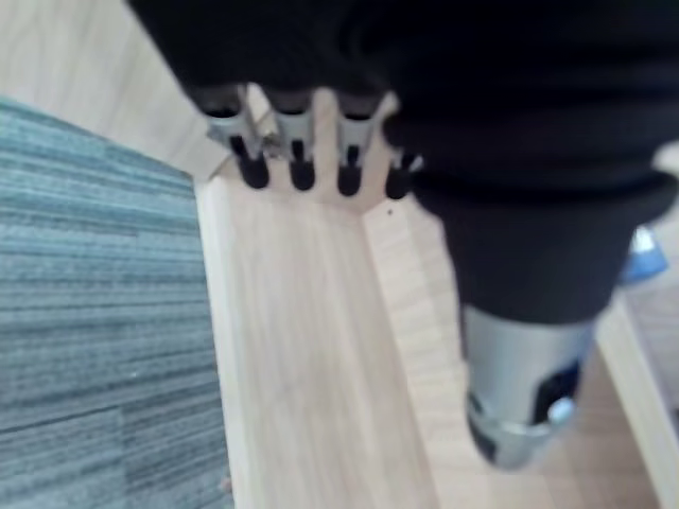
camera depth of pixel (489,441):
6.0 cm
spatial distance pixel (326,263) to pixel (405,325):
21.0 cm
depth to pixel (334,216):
67.0 cm
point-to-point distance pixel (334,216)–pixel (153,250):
33.6 cm
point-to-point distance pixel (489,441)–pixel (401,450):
59.9 cm
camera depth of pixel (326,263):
60.1 cm
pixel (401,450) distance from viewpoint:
57.2 cm
